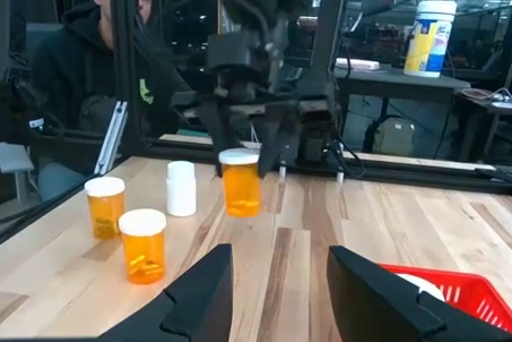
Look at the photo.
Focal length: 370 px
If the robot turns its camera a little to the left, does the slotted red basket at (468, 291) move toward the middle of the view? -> no
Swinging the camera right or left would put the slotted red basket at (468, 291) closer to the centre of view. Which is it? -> right
